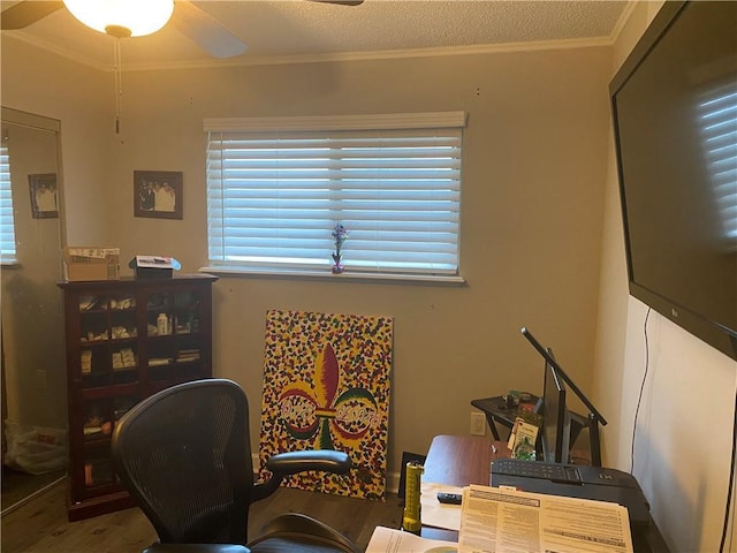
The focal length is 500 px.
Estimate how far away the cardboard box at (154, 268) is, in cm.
276.4
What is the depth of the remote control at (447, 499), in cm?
139.4
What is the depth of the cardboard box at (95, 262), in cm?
258.2
